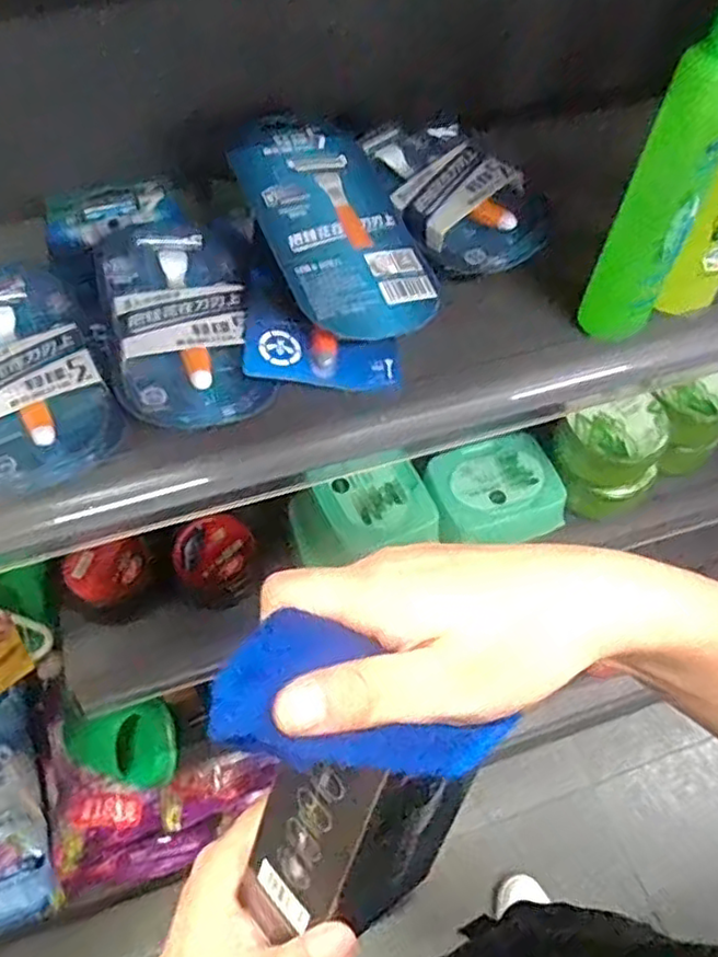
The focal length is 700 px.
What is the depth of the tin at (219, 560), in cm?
66.1
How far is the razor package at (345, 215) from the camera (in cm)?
46.3
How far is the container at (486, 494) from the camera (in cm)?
69.2
